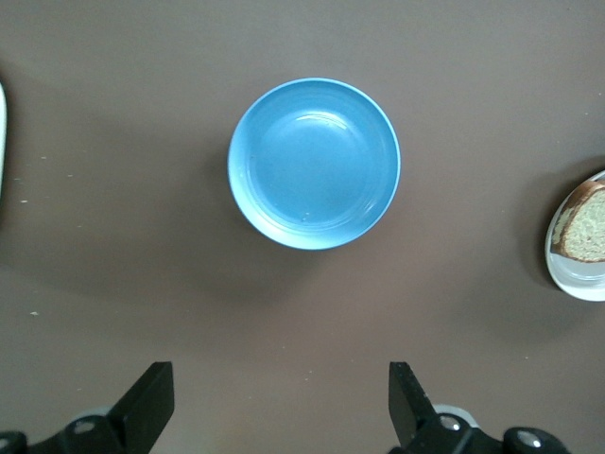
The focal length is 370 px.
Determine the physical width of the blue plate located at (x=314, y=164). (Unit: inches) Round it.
8 in.

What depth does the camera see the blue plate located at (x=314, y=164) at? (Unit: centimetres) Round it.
44 cm.

